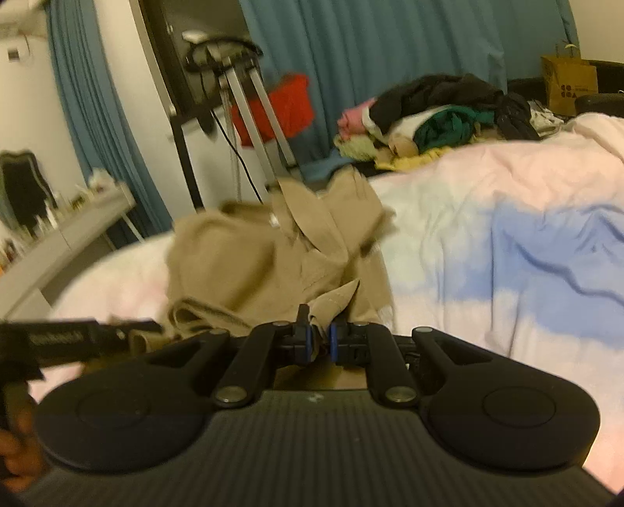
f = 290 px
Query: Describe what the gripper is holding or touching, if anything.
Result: The gripper is pinching a piece of tan fabric between its fingers.
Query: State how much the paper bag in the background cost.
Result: I can't tell what the bag cost from a photo.
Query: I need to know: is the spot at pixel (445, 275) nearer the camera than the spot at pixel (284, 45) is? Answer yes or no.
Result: yes
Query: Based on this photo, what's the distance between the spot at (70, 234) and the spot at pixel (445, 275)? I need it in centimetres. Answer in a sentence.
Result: It's about 138.7 cm.
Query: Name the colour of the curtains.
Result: Teal blue
